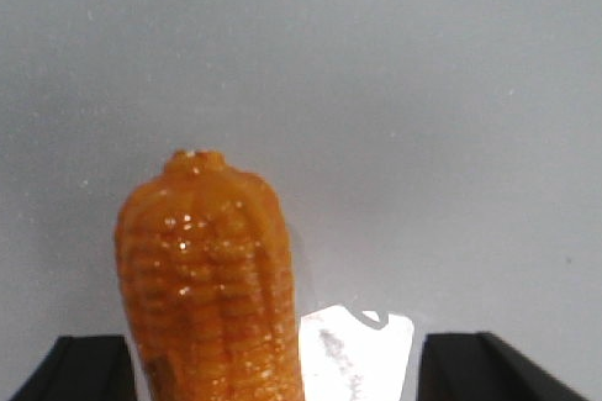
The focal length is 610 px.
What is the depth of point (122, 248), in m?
0.145
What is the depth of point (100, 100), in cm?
17.4
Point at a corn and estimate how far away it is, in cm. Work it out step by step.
Location: (200, 235)
Edges: (140, 353), (297, 333)
Span in the image = √((297 - 140)² + (353 - 333)²) = 158 px
Physical span ≈ 3.7 cm
Distance from the camera = focal length × physical span / span in the image = 610 × 3.7 / 158 = 14.3 cm
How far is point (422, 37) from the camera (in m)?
0.173
